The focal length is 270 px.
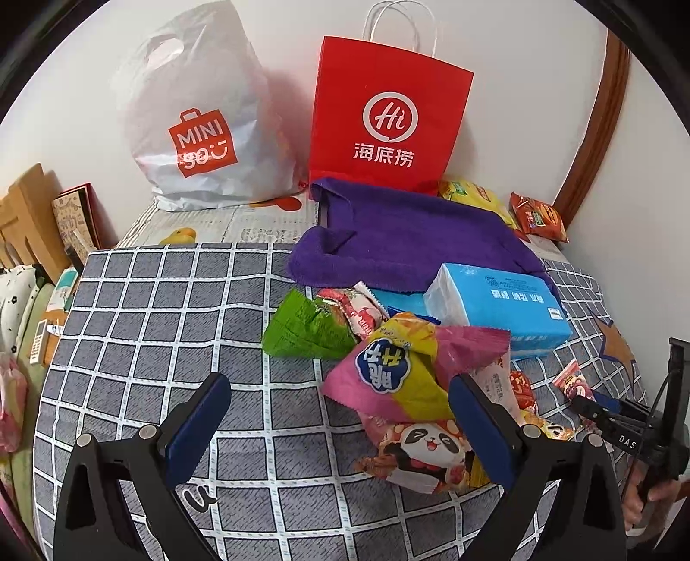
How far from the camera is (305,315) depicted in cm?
17.9

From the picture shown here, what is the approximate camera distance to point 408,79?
270mm

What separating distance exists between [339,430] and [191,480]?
11.6 cm

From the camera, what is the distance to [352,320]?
205 millimetres

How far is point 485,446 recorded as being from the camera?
2.75 inches

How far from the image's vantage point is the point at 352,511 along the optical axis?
131 mm

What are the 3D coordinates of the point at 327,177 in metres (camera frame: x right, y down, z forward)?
(-0.019, -0.188, 0.377)

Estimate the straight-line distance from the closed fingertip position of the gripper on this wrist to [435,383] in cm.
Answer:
5.6

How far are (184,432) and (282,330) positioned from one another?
12.2 cm

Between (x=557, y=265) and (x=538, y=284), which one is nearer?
(x=538, y=284)

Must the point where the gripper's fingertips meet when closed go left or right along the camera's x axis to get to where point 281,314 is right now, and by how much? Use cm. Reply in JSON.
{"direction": "left", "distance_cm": 4.0}

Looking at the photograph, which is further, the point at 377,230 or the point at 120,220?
the point at 120,220

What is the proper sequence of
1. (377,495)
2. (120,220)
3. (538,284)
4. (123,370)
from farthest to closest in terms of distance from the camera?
1. (120,220)
2. (538,284)
3. (123,370)
4. (377,495)

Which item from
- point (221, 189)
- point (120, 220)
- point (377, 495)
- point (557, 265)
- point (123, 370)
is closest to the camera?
point (377, 495)

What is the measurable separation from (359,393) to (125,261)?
29.4 centimetres

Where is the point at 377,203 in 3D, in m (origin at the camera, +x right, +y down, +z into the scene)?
(0.060, -0.153, 0.401)

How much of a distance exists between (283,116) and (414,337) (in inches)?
17.33

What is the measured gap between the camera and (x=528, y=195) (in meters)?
0.527

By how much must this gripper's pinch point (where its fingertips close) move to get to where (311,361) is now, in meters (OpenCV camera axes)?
(-0.022, 0.016, 0.083)

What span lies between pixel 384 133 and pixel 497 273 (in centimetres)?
26.3

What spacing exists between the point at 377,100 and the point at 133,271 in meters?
0.390

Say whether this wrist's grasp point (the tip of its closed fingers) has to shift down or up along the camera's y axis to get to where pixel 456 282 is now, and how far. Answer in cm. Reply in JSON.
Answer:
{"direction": "up", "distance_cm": 5.1}

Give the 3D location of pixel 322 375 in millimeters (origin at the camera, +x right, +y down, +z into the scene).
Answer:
(-13, 60, 207)

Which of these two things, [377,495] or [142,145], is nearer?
[377,495]

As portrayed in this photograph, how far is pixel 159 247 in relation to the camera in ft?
0.844

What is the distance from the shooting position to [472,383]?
92 mm

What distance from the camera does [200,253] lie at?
10.47 inches
